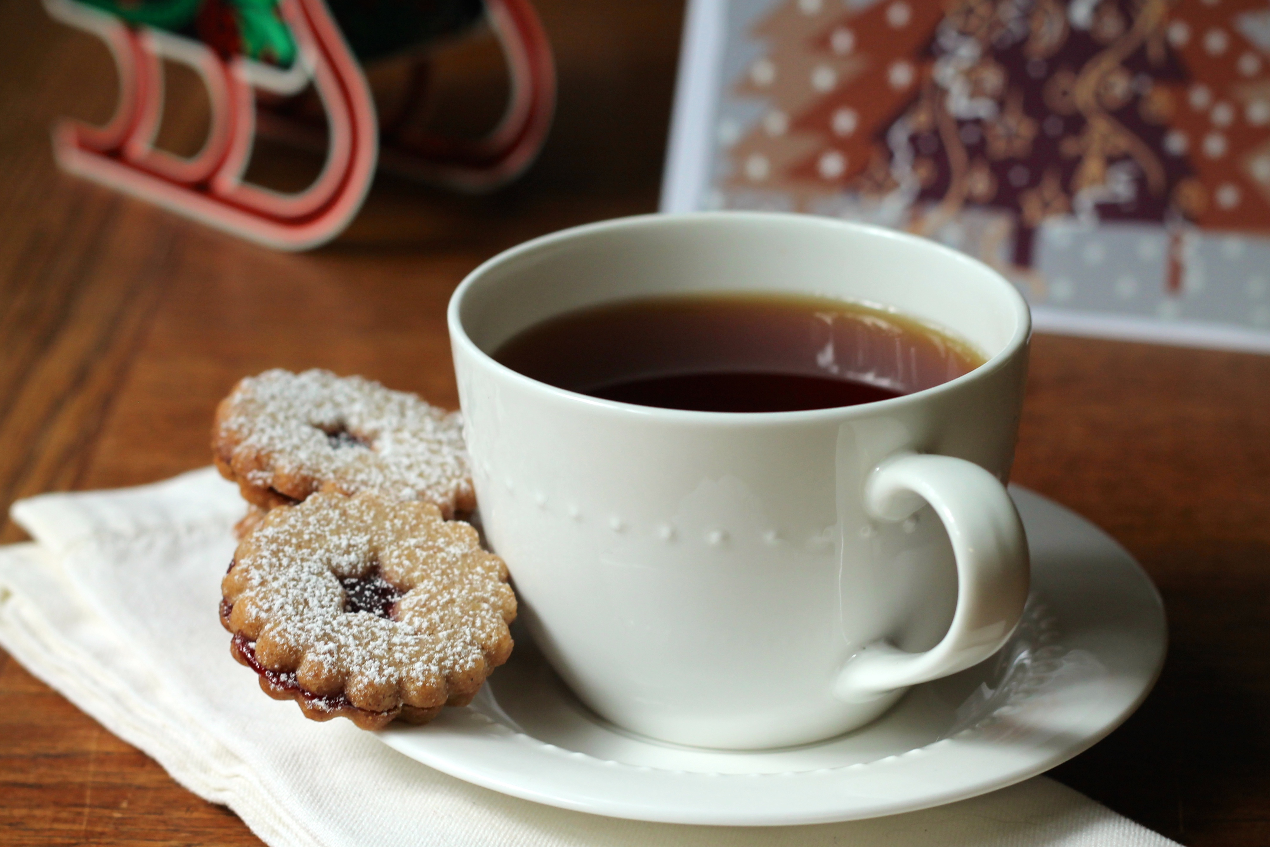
Relative to the camera, the white saucer sits at a depth of 0.30 m.
The z-distance from the camera to the white teacup is 0.29 m.
In this image, the depth of the linzer cookie at 366,608 is roughly 0.31 m.
Along the optical axis, the surface at 1199,474 lies beyond the surface at 193,567 by 0.08 m.
